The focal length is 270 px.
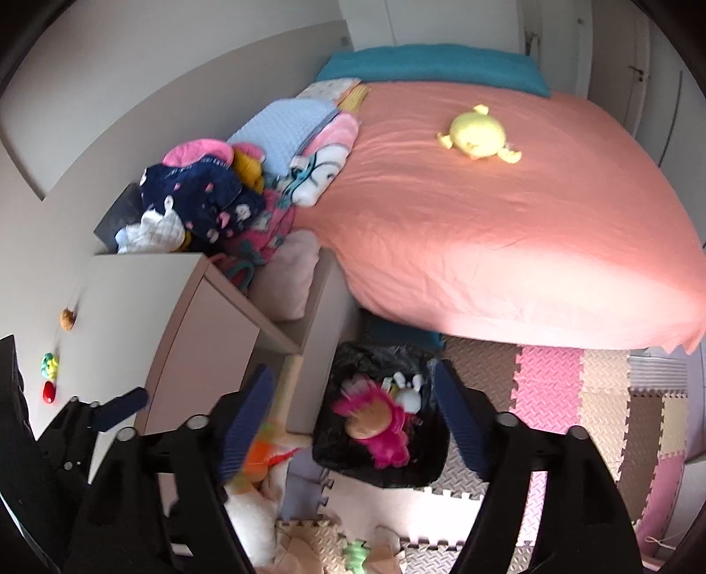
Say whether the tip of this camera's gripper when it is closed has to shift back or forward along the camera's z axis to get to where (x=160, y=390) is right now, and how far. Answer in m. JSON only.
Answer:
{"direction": "forward", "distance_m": 0.103}

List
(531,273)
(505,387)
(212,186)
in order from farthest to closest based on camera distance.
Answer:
1. (505,387)
2. (531,273)
3. (212,186)

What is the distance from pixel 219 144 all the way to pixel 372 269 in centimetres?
50.0

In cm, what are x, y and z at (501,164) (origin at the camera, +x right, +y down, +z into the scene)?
(45.1, -40.3, 66.1)

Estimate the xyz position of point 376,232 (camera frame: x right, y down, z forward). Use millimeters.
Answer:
(58, -155, 633)

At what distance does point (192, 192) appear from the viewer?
45.2 centimetres

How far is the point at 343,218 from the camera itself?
655mm

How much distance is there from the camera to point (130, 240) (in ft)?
1.621

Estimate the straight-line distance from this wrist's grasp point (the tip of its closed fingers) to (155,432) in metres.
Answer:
0.266

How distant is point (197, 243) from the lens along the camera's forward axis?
1.654 feet

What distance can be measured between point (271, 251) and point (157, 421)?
46.1 centimetres

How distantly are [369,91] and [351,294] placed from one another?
113.9 centimetres

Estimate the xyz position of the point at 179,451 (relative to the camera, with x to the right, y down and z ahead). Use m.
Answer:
(-0.051, 0.046, 0.059)

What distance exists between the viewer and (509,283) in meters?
0.586

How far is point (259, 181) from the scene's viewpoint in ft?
1.978

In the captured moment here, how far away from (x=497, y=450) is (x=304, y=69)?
1.774 m

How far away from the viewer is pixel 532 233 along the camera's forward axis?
0.529 meters

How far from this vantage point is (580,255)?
0.476 metres

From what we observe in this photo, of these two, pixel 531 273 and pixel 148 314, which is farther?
pixel 531 273

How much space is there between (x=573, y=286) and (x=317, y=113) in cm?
94.0

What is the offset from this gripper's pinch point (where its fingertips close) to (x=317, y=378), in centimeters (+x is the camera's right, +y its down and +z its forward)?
(-8.8, 16.6, 52.1)

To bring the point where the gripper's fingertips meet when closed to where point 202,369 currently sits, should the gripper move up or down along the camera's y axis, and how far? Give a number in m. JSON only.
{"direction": "down", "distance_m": 0.056}

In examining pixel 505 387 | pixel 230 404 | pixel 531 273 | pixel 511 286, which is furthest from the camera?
pixel 505 387

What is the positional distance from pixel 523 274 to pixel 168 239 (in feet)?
2.591

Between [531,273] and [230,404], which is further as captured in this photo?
[531,273]

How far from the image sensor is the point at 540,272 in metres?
0.534

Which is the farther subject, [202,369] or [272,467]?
[272,467]
